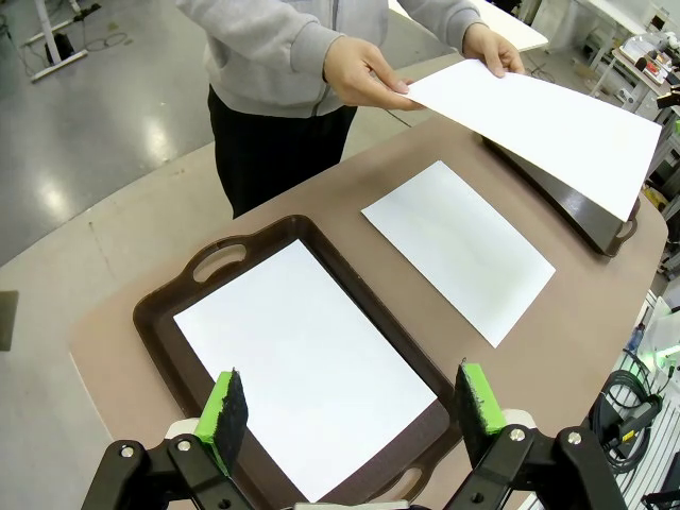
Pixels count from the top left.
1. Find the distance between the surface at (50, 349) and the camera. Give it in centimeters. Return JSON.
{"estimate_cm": 120.5}
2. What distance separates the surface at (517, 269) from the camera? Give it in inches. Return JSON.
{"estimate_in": 23.5}
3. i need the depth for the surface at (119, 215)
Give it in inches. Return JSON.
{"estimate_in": 61.3}
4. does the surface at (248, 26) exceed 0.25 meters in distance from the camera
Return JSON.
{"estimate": true}
